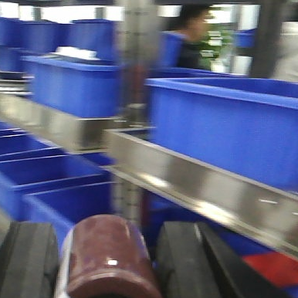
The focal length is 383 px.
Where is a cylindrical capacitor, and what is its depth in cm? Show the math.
Position in the image: (110, 270)
Endpoints: (57, 278), (155, 278)
Size in the image = 155 - 57 = 98 px
Actual size ≈ 2.5 cm
Distance from the camera = focal length * actual size / size in the image = 383 * 2.5 / 98 = 9.8 cm
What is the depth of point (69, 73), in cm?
110.0
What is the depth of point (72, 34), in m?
1.81
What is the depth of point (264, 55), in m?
1.45
